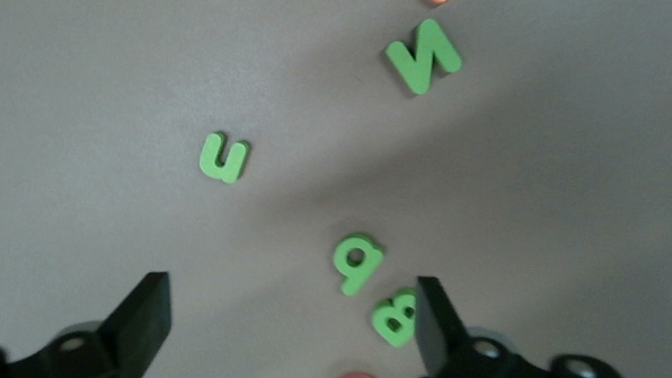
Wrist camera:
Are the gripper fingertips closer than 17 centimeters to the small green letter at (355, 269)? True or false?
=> True.
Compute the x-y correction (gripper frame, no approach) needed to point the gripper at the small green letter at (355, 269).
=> Right by 3.0 centimeters, then down by 2.3 centimeters.
